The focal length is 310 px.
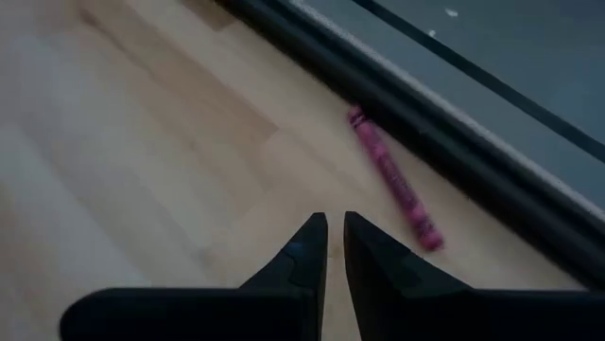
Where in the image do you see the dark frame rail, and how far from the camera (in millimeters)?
(492, 190), 146 millimeters

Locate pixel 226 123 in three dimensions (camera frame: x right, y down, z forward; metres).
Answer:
(-0.043, -0.026, 0.169)

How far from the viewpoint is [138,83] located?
17.7cm

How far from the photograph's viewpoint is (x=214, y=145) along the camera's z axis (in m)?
0.163

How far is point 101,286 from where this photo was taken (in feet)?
0.436

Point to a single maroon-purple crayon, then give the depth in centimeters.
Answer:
(392, 177), 15.5 centimeters

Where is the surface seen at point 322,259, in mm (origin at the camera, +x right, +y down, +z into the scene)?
(4, 21, 76)

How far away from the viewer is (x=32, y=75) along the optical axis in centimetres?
17.7

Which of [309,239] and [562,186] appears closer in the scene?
[309,239]

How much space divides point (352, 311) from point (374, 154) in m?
0.076

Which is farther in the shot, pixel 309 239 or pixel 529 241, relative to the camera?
pixel 529 241

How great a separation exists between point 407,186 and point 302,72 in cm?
9.1

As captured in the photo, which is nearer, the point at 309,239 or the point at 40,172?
the point at 309,239

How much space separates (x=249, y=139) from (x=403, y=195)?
0.085 meters

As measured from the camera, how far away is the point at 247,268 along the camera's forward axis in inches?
5.44

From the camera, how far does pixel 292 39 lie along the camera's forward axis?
0.590 ft

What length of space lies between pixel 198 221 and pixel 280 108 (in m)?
0.075

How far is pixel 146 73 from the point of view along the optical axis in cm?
18.1

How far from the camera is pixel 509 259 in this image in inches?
5.67
